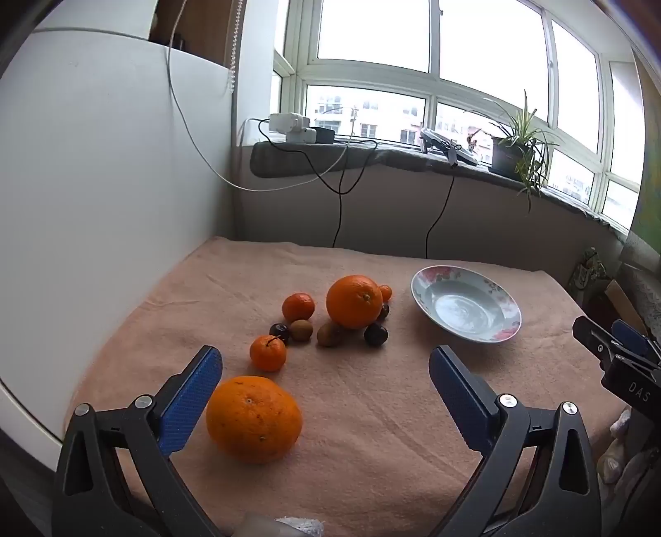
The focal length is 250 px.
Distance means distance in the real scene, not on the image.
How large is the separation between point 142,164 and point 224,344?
0.267 m

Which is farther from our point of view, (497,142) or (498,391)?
(497,142)

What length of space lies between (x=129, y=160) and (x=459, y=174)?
2.117 feet

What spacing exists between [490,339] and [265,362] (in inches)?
10.19

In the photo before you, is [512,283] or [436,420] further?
[512,283]

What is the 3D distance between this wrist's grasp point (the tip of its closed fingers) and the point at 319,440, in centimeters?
11.3

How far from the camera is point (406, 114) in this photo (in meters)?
1.097

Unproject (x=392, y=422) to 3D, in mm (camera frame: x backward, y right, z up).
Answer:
(-194, 60, -132)

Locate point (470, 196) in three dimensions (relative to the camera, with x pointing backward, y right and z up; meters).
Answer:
(-0.536, 0.360, 0.194)

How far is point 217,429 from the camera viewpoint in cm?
14.1

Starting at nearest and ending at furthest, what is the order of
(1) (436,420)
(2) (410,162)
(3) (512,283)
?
1. (1) (436,420)
2. (3) (512,283)
3. (2) (410,162)

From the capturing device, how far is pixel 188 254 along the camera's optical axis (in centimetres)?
42.3

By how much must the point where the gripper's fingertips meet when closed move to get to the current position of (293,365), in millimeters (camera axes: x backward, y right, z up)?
(-120, -33, -59)

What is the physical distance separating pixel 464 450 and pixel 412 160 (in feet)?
1.820

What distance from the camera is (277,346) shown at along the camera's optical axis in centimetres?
23.8

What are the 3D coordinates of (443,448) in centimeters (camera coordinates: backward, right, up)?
(-16.6, 10.3, -15.2)

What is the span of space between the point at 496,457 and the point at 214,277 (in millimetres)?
406

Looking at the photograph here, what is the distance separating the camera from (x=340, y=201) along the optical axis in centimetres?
57.1

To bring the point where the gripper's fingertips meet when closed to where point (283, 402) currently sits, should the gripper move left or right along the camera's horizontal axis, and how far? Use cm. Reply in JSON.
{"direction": "left", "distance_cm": 3.1}

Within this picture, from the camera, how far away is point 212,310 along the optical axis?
313mm

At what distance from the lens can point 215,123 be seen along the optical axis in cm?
42.3

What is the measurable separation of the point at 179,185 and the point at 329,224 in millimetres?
352

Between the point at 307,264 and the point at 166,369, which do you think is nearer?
the point at 166,369

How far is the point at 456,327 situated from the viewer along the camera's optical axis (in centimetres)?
30.1

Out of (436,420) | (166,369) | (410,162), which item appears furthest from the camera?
(410,162)

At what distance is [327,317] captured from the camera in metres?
0.321

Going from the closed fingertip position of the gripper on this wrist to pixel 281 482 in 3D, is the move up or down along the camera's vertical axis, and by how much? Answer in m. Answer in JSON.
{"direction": "down", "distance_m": 0.123}
